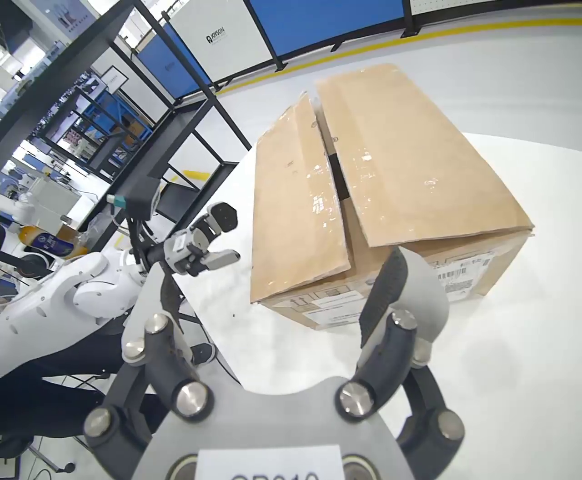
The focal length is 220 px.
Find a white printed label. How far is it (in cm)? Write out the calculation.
Location: (302, 462)
Opposite edges: (197, 462), (341, 462)
Size in the image = 341 − 197 = 144 px
Actual size ≈ 3.1 cm
Distance from the camera = focal length × actual size ÷ size in the image = 220 × 3.1 ÷ 144 = 4.7 cm
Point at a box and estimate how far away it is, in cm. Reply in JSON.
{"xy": [394, 175], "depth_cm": 19.8}
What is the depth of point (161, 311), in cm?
8.7
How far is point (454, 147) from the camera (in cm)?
18.9
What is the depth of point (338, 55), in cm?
204.1
